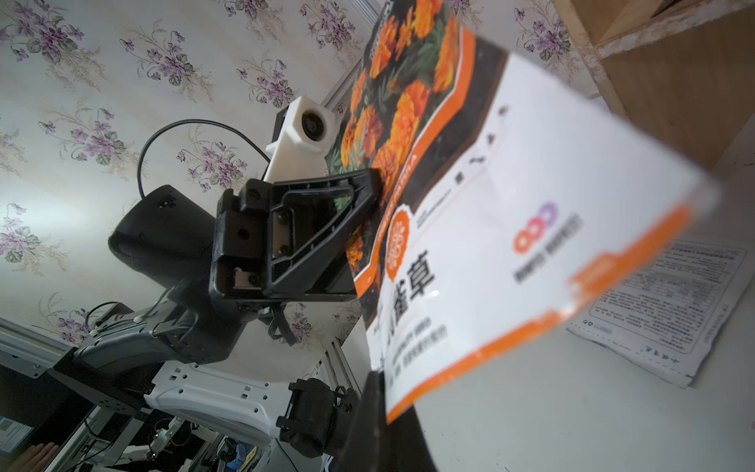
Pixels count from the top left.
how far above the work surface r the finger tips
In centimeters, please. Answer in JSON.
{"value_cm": 27.5}
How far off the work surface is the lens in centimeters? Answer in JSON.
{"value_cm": 34.0}
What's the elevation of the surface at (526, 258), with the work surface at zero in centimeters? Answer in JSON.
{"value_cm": 30.3}
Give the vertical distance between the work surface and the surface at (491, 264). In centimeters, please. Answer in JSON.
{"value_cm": 30.2}
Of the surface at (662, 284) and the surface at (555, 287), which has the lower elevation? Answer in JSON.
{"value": "surface at (662, 284)"}
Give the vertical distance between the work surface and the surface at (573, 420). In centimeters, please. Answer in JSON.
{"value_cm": 0.0}
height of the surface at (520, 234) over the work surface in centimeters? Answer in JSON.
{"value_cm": 30.4}
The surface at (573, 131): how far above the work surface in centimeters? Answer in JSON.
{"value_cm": 30.9}
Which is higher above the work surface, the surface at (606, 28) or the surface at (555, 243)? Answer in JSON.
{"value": "surface at (555, 243)"}
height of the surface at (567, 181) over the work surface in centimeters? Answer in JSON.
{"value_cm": 30.6}
